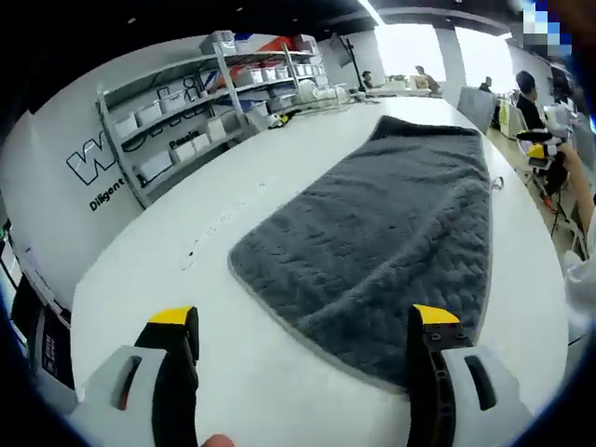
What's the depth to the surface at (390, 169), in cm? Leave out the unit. 33.8
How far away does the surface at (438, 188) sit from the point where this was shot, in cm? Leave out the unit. 25.9
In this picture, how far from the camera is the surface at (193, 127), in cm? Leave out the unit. 222.6
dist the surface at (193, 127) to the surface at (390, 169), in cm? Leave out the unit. 281.9
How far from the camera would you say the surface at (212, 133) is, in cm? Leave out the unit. 216.0
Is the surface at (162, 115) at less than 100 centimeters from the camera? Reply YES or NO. NO
